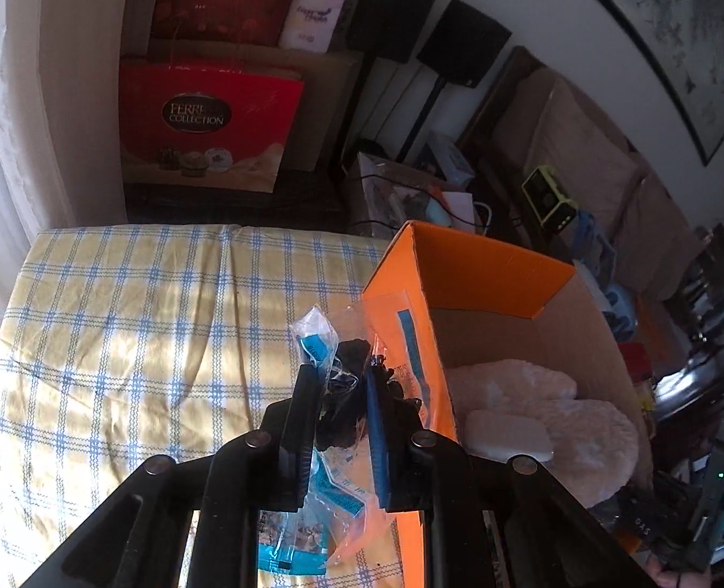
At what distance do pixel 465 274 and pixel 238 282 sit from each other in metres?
0.20

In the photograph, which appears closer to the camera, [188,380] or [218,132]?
[188,380]

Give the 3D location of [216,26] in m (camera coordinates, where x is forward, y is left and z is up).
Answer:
(0.364, 0.225, 0.435)

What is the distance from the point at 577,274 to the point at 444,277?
7.08 inches

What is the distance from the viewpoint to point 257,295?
26.1cm

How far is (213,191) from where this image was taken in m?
0.55

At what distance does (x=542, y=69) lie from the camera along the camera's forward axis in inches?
28.95

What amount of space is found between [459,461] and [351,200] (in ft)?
2.09

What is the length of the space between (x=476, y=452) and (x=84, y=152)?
0.46 m

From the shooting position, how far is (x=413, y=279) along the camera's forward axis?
0.21m

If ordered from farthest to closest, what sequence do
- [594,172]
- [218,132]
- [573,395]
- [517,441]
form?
[594,172]
[218,132]
[573,395]
[517,441]

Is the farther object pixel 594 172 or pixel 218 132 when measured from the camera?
pixel 594 172

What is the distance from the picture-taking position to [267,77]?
1.337ft

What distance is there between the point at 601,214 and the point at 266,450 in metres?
1.24

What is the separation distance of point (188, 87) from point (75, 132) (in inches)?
8.65

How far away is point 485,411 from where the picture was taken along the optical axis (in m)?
0.22

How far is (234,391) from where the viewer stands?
8.22 inches

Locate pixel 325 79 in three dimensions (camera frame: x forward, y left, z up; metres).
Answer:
(0.510, 0.060, 0.391)

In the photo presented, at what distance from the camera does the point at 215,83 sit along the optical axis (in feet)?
1.28

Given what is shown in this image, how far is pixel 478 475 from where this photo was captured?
0.234 feet

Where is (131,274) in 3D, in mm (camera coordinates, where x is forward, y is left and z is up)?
(221, 187, 16)

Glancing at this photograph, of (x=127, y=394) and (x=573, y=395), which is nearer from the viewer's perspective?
(x=127, y=394)

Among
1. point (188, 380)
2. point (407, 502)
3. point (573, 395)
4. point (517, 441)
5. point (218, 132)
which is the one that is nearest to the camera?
point (407, 502)
